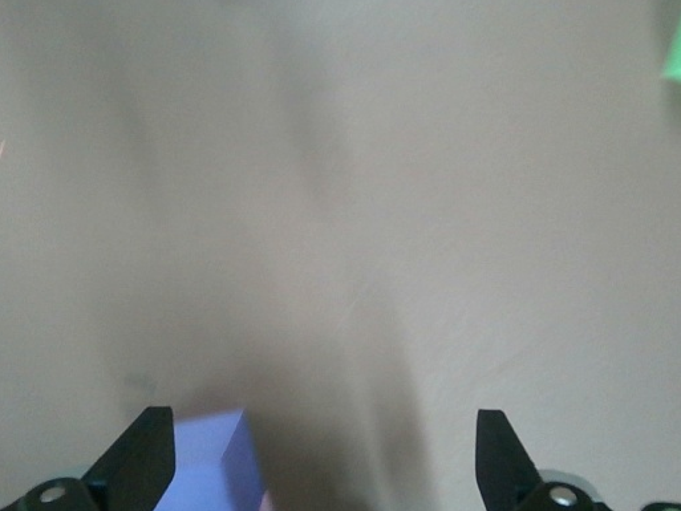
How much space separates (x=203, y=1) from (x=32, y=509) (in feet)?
0.905

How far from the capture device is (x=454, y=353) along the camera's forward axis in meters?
0.330

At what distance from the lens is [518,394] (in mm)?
334

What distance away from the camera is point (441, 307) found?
1.066ft

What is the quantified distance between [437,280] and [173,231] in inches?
6.52

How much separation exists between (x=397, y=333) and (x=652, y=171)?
0.620 ft

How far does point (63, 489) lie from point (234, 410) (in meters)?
0.233

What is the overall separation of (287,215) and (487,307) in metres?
0.139

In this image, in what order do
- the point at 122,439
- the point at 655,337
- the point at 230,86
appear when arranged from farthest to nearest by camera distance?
the point at 655,337 > the point at 230,86 > the point at 122,439

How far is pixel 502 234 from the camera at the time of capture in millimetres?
318

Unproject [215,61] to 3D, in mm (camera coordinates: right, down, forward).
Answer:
(-73, -114, 301)

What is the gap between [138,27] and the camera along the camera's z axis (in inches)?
11.73

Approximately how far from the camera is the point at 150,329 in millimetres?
326

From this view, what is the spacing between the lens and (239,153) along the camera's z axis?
309 mm

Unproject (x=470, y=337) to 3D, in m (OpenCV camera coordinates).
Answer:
(0.084, 0.053, 0.328)

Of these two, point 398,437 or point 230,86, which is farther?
point 398,437

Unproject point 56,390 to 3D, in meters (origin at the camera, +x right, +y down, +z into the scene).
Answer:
(-0.180, 0.086, 0.332)

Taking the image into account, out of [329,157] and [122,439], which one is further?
[329,157]

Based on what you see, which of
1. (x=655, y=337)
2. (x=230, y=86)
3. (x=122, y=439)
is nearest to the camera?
(x=122, y=439)

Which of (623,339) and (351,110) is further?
(623,339)

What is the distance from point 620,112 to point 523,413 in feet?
0.659

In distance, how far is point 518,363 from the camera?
0.331m

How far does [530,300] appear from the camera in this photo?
0.325m
